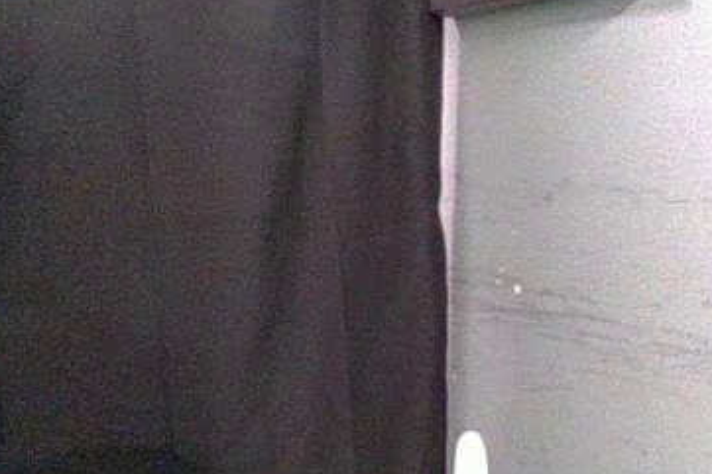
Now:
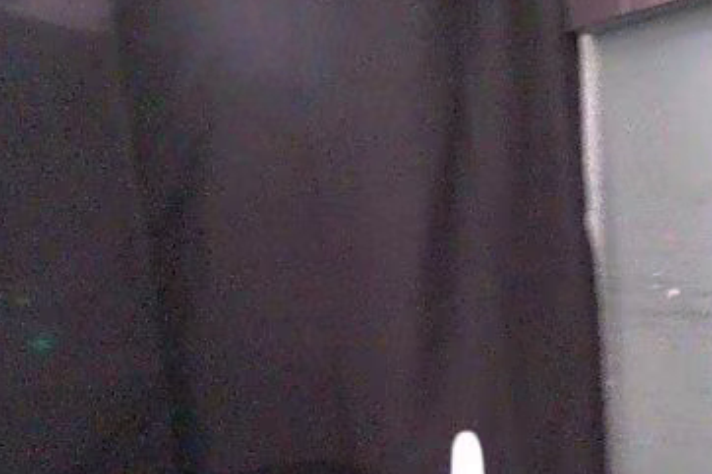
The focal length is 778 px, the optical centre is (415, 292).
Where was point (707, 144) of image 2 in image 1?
[559, 141]
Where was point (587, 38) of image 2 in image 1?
[449, 21]
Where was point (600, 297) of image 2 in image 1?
[448, 290]
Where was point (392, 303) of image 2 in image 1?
[225, 283]
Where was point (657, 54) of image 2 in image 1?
[518, 44]
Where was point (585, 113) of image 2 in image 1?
[443, 98]
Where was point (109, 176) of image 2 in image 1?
out of view
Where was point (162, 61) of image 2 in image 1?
out of view
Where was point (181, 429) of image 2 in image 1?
out of view
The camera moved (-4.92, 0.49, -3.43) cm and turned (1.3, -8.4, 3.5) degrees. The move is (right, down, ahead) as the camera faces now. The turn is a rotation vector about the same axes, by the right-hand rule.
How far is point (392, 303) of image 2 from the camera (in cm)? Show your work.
In image 1: (225, 283)
Lens distortion: small
Without the rotation = (225, 283) rotated by (-1.3, 8.4, -3.5) degrees = (343, 309)
Shift in x = 343 − 392 = -49 px
Pixels from centre = 343 − 415 = -72 px
Depth = (focal length × move right − pixels from centre × move ahead) / shift = (778 × (-4.92) − (-72) × (-3.43)) / (-49) = (-3827.76 − 246.96) / (-49) = -4074.72 / (-49) = 83.2 cm
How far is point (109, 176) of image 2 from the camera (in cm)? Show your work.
In image 1: out of view, so can't triangulate
Depth by eye ≈ 70.6 cm
